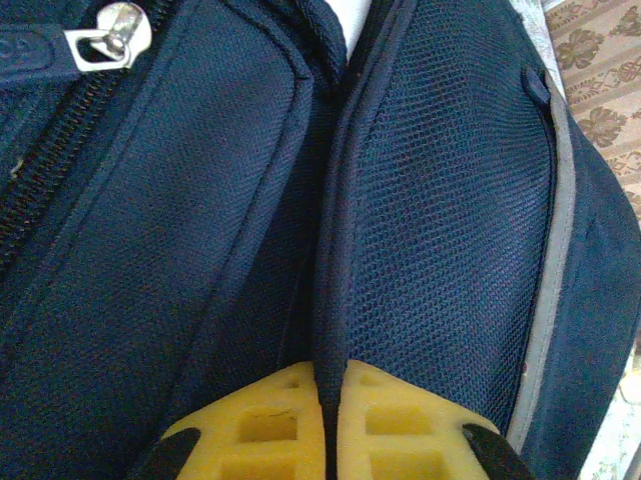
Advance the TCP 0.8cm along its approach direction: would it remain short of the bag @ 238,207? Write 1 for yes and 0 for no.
1
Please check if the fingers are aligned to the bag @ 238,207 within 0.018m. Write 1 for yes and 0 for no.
0
